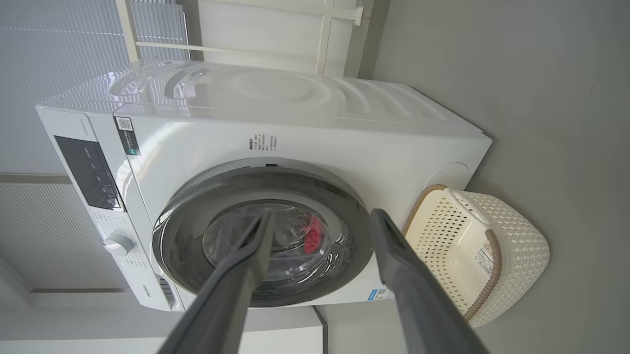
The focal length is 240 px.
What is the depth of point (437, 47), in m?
0.689
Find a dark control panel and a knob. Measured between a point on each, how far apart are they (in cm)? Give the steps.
Dark control panel: at (88, 172), depth ≈ 41.9 cm
Knob: at (117, 243), depth ≈ 51.3 cm
Offset across the image ≈ 14.6 cm
Depth offset = 51.3 - 41.9 = 9.4 cm
Distance = √(offset across the image² + depth offset²) = √(14.6² + 9.4²) = 17.4 cm
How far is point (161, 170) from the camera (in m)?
0.429
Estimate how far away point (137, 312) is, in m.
2.010
